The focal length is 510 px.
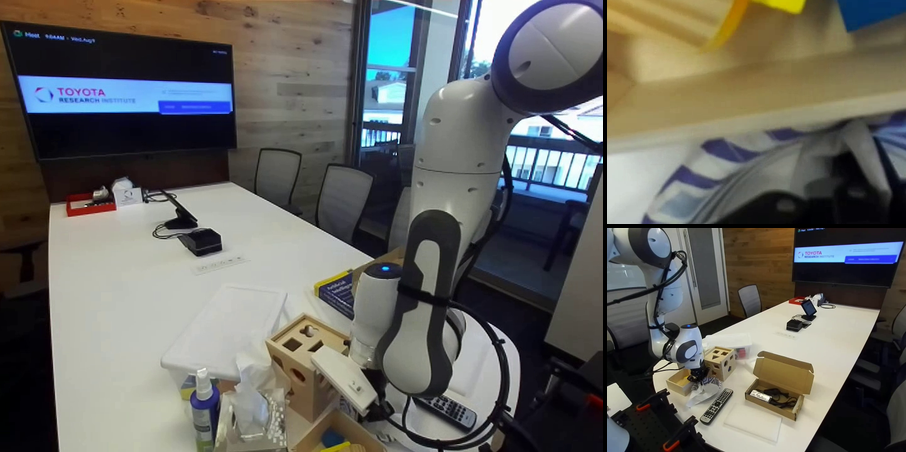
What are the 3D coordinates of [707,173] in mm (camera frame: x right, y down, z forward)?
(-16, 20, 168)

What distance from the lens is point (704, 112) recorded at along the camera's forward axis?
0.427 feet

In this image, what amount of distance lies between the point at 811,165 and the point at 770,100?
0.041 m

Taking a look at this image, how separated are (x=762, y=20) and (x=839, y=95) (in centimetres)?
5.4

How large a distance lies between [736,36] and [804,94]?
0.156ft

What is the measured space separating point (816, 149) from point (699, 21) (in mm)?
58

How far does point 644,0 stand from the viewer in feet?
0.459

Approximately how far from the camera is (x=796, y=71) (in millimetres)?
153

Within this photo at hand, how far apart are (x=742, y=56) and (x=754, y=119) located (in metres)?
0.054

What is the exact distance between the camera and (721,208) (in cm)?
17.3

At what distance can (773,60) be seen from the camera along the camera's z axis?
0.561 ft

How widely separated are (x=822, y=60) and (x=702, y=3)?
0.152 feet

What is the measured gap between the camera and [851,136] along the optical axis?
0.526 feet

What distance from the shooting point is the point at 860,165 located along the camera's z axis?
5.72 inches

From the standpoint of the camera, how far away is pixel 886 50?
161 mm

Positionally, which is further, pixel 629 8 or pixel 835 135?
pixel 835 135

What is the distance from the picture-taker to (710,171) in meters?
0.168

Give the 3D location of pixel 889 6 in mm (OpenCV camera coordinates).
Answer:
(39, -31, 150)

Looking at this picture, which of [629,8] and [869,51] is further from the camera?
[869,51]

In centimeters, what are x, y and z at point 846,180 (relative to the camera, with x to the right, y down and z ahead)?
(2.4, 1.9, 13.7)

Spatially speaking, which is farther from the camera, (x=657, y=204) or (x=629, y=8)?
(x=657, y=204)
